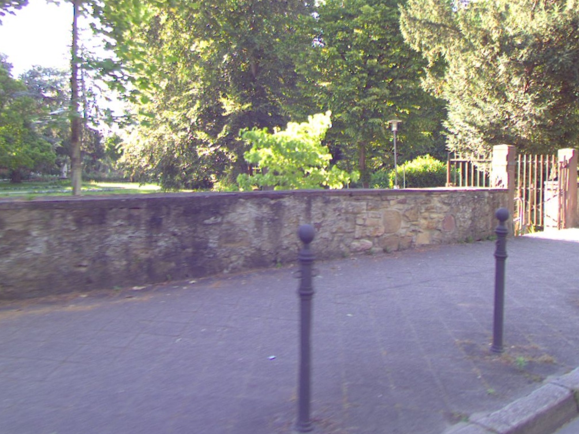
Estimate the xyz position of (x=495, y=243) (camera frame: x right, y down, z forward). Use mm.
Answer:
(3268, 389, 9331)

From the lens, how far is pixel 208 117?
29.6m

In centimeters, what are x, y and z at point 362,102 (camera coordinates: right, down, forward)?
(307, -465, 2393)

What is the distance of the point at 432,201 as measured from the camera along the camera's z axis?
8.93 metres

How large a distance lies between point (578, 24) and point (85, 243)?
11.5 m

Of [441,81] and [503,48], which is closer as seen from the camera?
[503,48]

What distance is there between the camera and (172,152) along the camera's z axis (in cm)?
2857

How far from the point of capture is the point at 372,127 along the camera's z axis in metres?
24.5

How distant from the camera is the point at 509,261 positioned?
7.89 metres

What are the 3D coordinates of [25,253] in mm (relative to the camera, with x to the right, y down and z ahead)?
(-2382, 313, 5146)

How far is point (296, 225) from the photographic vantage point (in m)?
7.24

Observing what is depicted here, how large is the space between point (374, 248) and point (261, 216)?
2.11 meters

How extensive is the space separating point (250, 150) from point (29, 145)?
5875 centimetres

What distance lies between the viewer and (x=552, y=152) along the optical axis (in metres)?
14.1

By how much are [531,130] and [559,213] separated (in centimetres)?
243

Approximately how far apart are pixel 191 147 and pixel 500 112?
1652 cm

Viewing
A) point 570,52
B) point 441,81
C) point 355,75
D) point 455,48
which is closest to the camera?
point 570,52

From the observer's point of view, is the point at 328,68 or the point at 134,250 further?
the point at 328,68

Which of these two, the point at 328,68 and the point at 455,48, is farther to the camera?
the point at 328,68

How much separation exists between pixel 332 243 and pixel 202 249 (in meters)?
2.02

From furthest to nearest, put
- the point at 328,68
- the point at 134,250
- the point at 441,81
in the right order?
the point at 328,68 > the point at 441,81 > the point at 134,250

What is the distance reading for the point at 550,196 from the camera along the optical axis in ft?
41.1

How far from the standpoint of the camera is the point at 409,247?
28.3 feet
